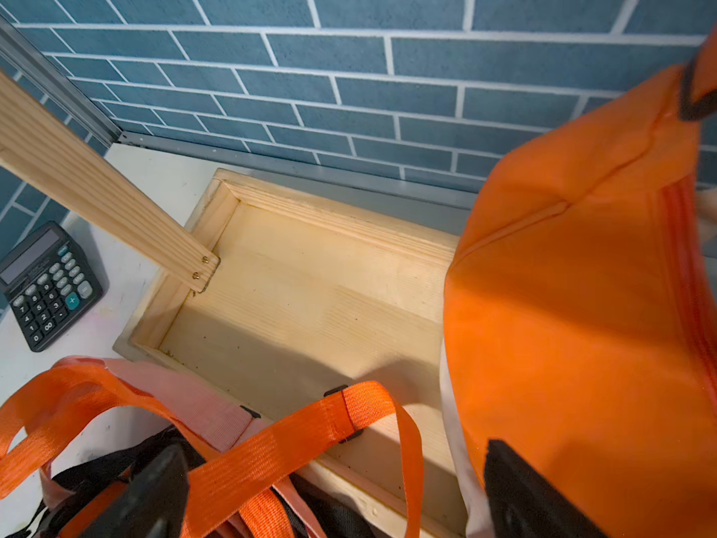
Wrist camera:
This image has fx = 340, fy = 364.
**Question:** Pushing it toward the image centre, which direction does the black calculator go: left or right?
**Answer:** right

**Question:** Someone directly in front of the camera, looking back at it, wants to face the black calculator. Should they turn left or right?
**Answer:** right

